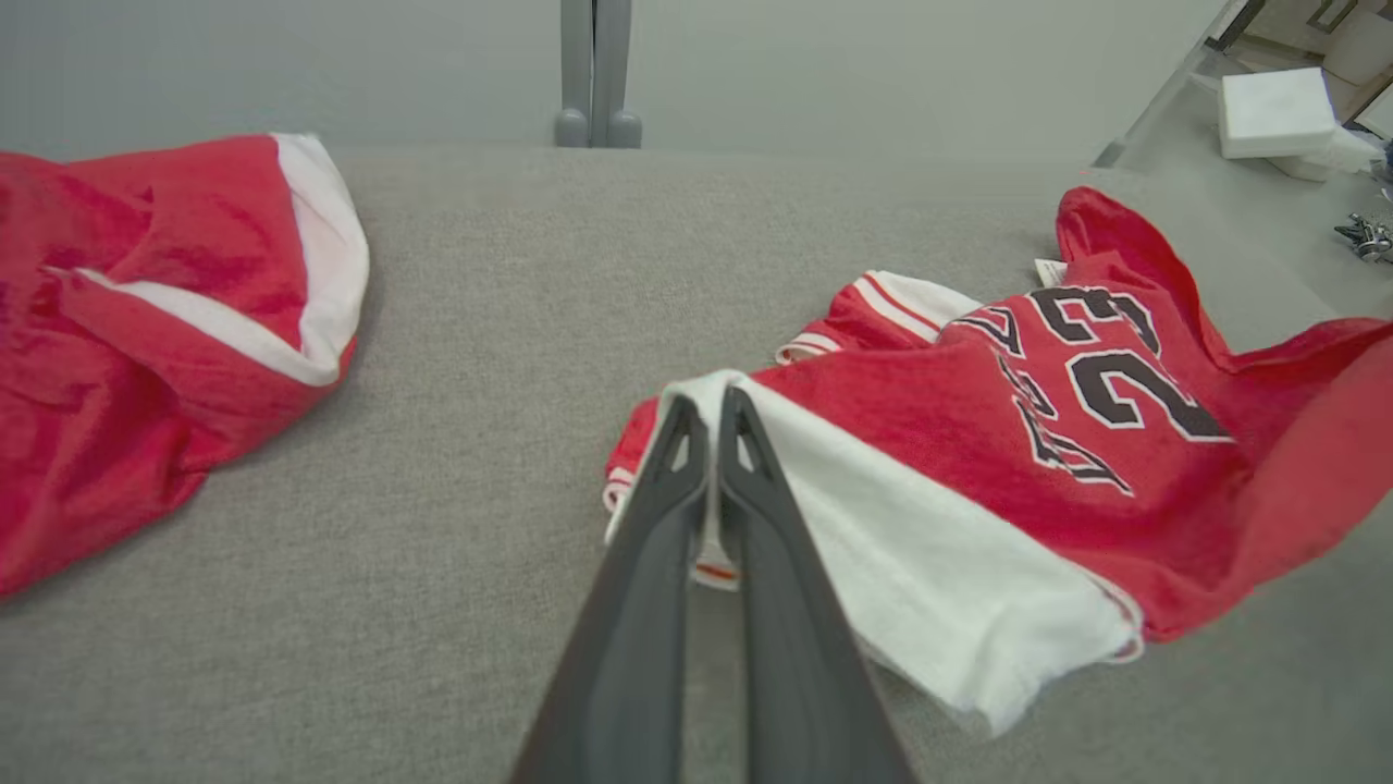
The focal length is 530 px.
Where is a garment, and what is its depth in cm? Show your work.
Pixel: (1067, 472)
Endpoints: (995, 304), (1185, 632)
Size in the image = sqrt((1185 - 995)^2 + (632 - 304)^2) = 379 px
Physical size ≈ 14.8 cm
Distance from the camera = focal length * physical size / size in the image = 530 * 14.8 / 379 = 20.7 cm
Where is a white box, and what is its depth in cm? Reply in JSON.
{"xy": [1274, 105], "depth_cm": 161.1}
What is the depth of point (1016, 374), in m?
0.236
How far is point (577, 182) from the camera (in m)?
0.325
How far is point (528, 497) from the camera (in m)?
0.191
